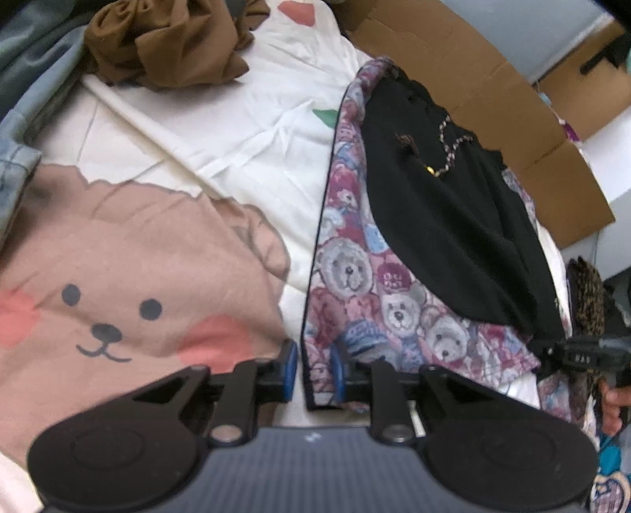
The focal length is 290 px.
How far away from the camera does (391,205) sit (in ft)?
0.712

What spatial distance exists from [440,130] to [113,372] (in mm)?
432

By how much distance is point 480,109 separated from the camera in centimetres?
45.2

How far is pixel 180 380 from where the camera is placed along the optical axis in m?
0.081

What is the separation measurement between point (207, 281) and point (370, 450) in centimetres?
10.9

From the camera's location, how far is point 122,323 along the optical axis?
10.9 centimetres

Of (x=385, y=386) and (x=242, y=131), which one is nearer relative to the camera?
(x=385, y=386)

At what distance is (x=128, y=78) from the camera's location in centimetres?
14.2

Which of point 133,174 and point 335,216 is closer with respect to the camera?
point 133,174

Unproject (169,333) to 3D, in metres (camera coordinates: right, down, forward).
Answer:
(-0.065, 0.027, 0.120)

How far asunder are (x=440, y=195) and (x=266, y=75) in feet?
0.687

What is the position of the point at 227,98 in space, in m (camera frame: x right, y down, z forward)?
(-0.072, -0.151, 0.206)

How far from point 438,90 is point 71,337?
0.713 m

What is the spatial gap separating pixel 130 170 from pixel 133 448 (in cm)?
15.3

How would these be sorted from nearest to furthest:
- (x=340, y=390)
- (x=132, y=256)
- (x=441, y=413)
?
(x=441, y=413), (x=340, y=390), (x=132, y=256)

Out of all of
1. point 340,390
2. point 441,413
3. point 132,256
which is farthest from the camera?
point 132,256

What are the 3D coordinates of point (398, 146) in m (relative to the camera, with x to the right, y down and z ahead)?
(0.086, -0.127, 0.257)

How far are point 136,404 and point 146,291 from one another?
0.070 m

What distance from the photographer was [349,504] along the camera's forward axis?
0.123 ft

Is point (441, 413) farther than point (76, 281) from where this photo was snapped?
No

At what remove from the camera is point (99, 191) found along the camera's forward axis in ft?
0.412

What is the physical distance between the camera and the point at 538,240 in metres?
0.350

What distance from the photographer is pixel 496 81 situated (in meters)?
0.397
